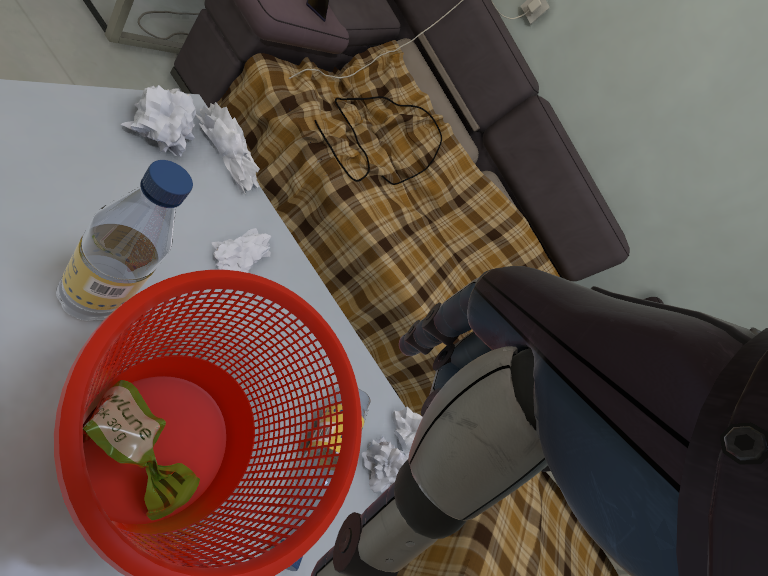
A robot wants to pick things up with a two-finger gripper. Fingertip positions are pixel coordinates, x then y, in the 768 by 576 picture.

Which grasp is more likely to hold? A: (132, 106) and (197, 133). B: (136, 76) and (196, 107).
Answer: A

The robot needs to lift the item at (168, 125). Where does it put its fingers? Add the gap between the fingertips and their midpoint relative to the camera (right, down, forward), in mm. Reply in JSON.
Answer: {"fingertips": [[132, 101], [198, 133]], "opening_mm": 90, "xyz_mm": [-327, -255, 551]}

